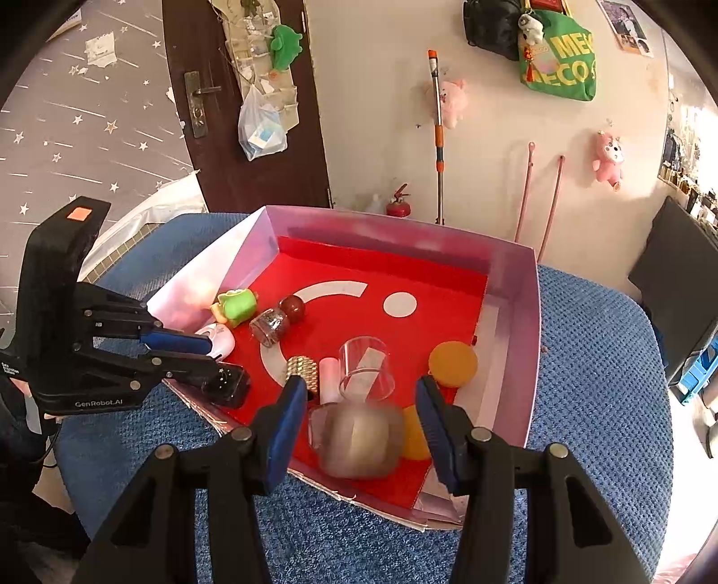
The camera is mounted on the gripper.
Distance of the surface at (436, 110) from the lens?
Looks like 857 mm.
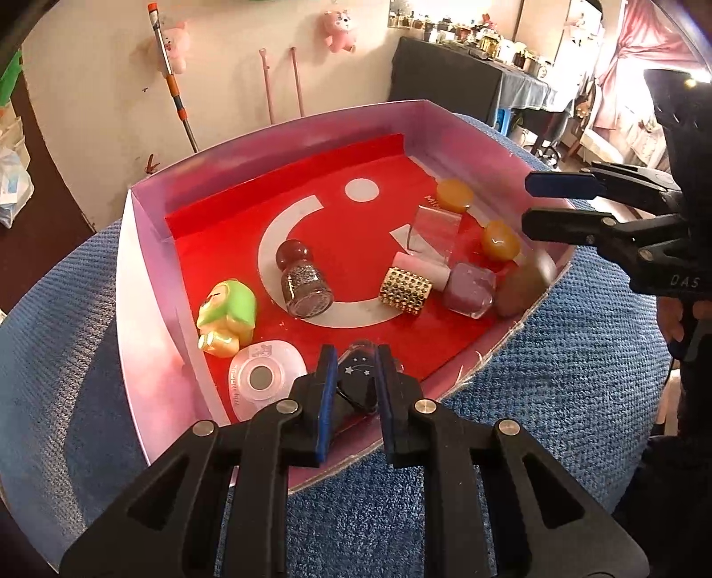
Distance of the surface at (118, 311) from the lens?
Looks like 100 mm.
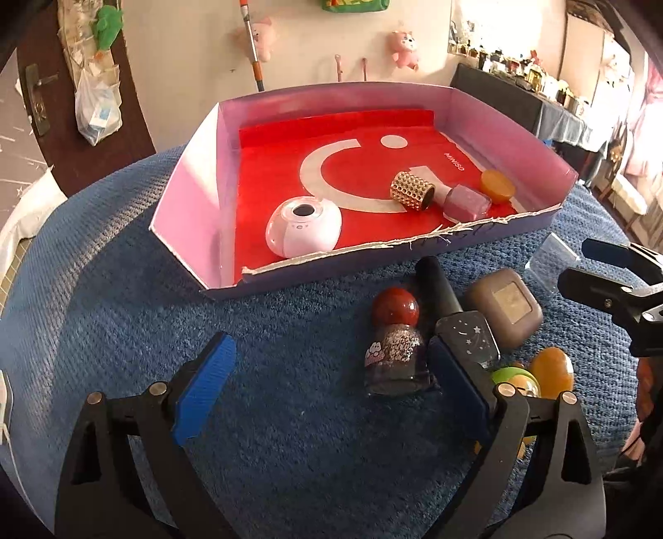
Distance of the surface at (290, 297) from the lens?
Looks like 151 mm.
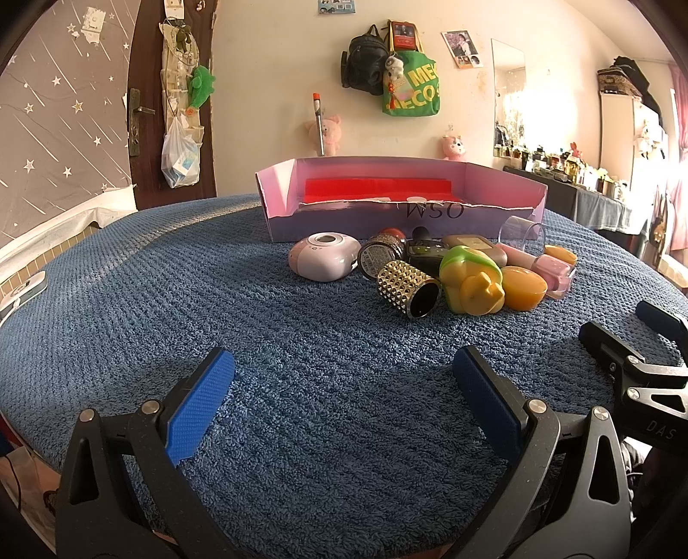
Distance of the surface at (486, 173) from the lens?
Looks like 360 mm.
